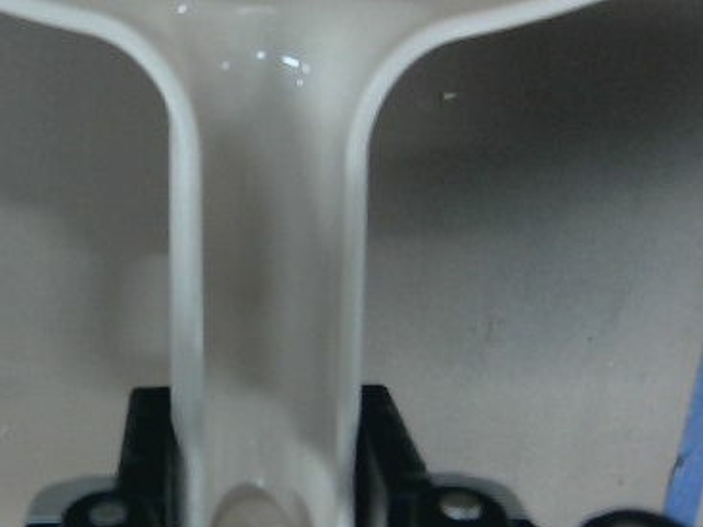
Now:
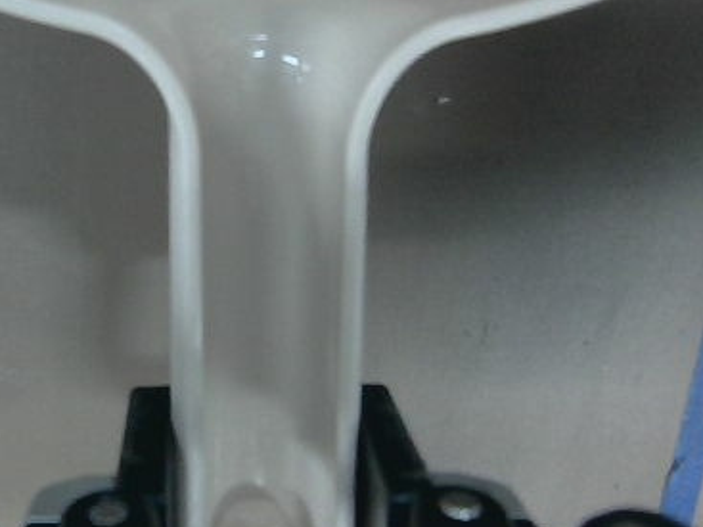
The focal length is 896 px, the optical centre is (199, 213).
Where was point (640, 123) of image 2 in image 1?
[645, 119]
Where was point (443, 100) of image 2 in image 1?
[448, 96]
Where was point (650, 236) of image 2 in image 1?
[655, 232]
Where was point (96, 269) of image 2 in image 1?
[103, 264]
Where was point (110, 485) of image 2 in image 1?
on the gripper
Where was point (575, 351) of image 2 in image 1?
[580, 347]
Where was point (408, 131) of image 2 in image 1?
[414, 127]
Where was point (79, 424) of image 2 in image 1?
[85, 419]
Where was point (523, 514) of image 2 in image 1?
on the gripper
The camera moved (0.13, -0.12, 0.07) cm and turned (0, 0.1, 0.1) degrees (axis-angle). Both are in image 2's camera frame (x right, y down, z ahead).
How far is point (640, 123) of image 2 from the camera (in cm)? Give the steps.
Match in image 1: (645, 119)
Lens distortion: small
Corrected for the turn = (645, 119) rotated by (0, -0.1, -0.1) degrees = (643, 118)
Disparity in y = 118 - 123 = -5 px, too small to triangulate
Estimated depth ≈ 20.8 cm
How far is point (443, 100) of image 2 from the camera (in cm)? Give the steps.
Match in image 1: (448, 96)
Lens distortion: small
Corrected for the turn = (448, 96) rotated by (0, -0.1, -0.1) degrees = (446, 96)
Disparity in y = 96 - 100 = -4 px, too small to triangulate
Estimated depth ≈ 20.4 cm
